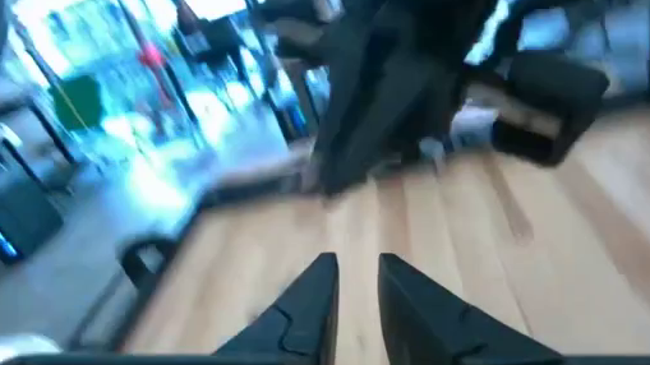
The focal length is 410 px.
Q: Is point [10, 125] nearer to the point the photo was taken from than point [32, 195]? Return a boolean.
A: false
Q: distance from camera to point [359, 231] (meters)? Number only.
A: 0.54
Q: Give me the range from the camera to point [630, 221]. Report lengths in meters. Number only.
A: 0.40
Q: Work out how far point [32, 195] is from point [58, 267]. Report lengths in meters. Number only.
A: 0.77
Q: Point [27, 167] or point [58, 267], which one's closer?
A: point [58, 267]
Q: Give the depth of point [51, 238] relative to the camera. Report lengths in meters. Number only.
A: 3.13
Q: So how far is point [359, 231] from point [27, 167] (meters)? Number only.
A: 3.80
